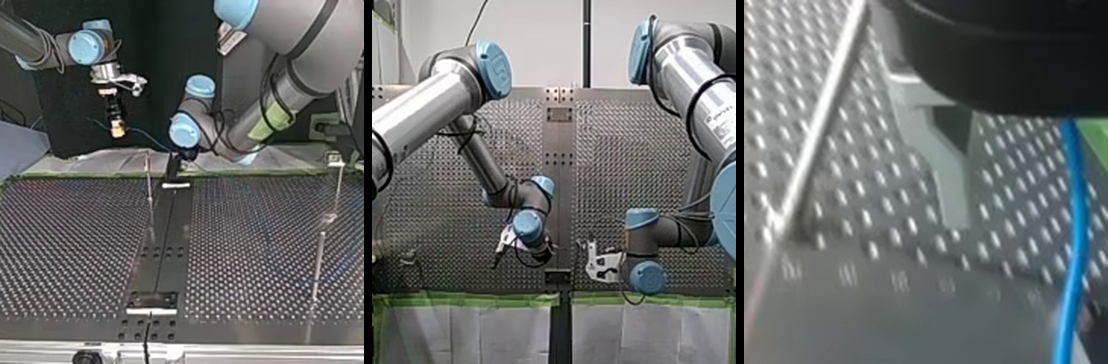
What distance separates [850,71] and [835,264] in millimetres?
72

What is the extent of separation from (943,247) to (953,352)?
0.062m

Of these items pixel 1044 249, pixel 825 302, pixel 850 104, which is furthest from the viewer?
pixel 850 104

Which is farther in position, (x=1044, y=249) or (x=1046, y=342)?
(x=1044, y=249)

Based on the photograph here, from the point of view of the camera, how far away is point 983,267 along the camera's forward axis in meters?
0.322

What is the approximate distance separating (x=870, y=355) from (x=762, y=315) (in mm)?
37

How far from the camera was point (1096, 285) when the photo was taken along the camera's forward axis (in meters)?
0.342

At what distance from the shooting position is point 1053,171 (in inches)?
16.58

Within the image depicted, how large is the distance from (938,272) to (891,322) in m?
0.040

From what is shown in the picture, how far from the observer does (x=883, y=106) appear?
408 millimetres

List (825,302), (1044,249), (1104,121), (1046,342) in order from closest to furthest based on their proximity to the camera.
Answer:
(825,302), (1046,342), (1044,249), (1104,121)

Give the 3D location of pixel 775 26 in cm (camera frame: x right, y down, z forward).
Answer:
(-8.1, -8.5, 43.6)

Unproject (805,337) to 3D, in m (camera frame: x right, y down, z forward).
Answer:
(-0.038, 0.050, 0.257)

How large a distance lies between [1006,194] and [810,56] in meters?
0.131

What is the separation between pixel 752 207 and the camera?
0.303m

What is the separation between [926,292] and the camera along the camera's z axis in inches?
11.65

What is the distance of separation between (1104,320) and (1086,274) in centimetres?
3.6

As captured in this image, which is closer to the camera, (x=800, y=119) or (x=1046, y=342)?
(x=1046, y=342)

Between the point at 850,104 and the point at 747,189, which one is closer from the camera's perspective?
the point at 747,189

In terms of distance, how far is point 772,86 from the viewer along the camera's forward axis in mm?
384

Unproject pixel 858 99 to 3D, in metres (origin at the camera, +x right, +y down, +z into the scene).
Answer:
(-0.034, -0.043, 0.404)

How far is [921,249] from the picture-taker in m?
0.317

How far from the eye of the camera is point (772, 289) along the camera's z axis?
270 mm
